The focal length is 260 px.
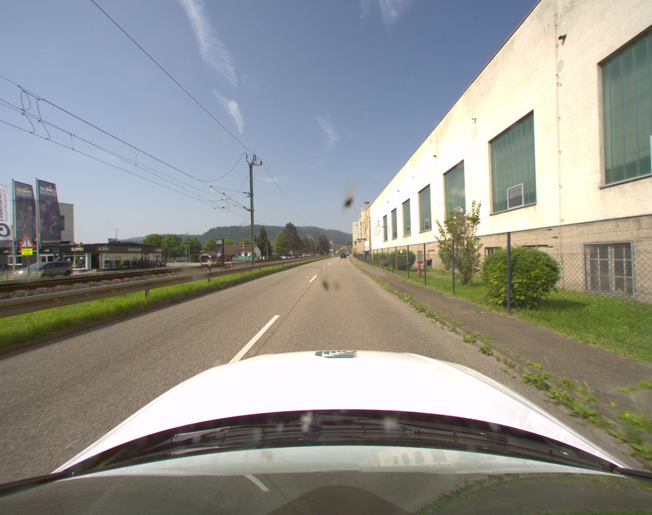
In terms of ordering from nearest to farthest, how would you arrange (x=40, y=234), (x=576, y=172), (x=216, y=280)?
1. (x=576, y=172)
2. (x=216, y=280)
3. (x=40, y=234)

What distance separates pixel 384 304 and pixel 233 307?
4.50 metres

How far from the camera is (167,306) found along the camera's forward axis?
7.80 metres

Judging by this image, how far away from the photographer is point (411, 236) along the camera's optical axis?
27.4m

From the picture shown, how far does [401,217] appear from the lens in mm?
30673

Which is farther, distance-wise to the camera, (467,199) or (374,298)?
(467,199)

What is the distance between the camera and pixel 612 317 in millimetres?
5068

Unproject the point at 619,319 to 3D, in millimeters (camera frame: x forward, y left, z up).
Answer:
(4817, -5617, -1166)

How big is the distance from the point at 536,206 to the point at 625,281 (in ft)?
13.7

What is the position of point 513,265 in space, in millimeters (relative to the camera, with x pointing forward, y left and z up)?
(5866, -4341, -183)

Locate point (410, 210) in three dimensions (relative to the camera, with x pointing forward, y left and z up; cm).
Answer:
(2713, -904, 496)

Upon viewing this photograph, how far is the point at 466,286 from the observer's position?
9818 millimetres

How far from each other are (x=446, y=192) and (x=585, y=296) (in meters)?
13.3

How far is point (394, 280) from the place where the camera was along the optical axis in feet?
45.1

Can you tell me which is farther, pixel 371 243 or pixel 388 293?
pixel 371 243

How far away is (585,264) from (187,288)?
14348 mm

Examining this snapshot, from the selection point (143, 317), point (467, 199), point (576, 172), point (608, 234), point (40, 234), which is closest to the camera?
point (143, 317)

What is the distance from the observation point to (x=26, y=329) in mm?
4802

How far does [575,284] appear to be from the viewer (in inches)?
351

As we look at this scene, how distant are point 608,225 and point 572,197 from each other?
64.3 inches

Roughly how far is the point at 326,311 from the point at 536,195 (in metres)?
10.2

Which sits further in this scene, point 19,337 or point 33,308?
point 33,308

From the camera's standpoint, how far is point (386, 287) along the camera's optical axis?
36.6 ft
